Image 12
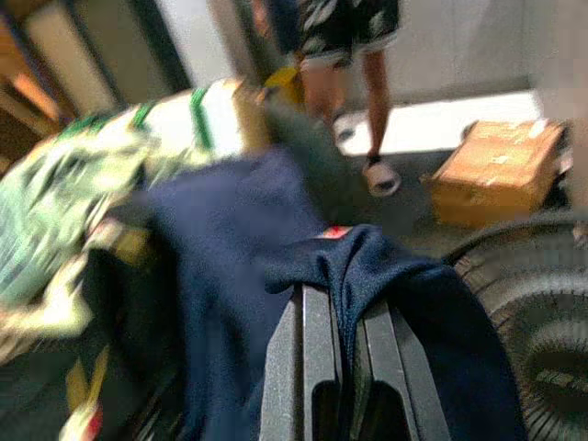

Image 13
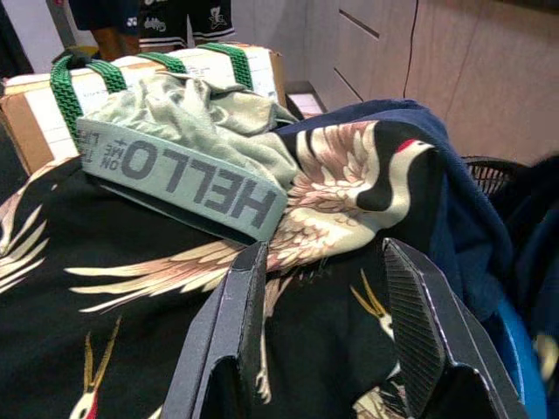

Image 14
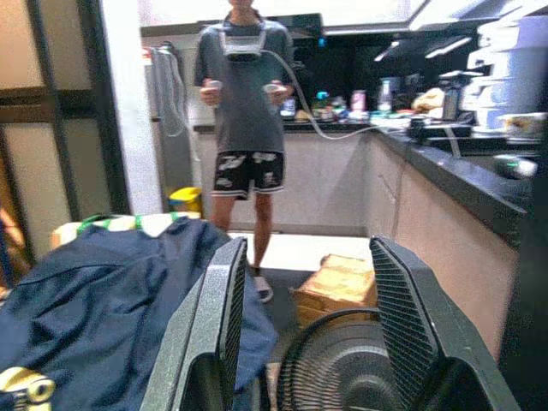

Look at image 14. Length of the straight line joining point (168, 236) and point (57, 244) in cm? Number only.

19.3

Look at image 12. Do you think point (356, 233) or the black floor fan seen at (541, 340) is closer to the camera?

point (356, 233)

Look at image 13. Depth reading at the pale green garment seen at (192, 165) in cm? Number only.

18.2

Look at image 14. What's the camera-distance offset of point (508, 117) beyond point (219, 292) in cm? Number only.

94.1

